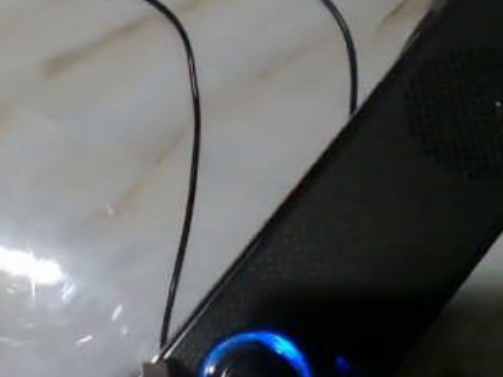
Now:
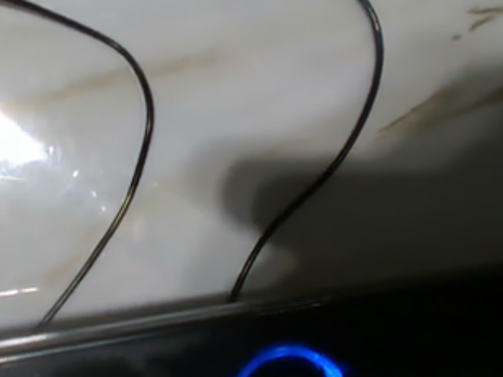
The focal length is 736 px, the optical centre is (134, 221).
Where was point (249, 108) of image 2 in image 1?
[264, 26]
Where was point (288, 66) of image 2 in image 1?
out of view
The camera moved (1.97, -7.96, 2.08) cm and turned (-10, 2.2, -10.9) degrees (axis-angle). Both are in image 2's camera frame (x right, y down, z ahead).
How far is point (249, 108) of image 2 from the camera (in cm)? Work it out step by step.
Same point in image 1: (264, 26)
Lens distortion: small
Without the rotation = (264, 26) rotated by (10, -2.2, 10.9) degrees = (291, -89)
Shift in y = -89 - 108 = -197 px
Pixels from centre = -89 - 221 = -310 px
Depth = (focal length × move down - pixels from centre × move ahead) / shift = (736 × (-7.96) - (-310) × 2.08) / (-197) = (-5858.56 - (-644.8)) / (-197) = -5213.76 / (-197) = 26.5 cm
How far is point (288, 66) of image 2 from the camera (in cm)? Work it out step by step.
Same point in image 1: out of view, so can't triangulate
Depth ≈ 26.5 cm
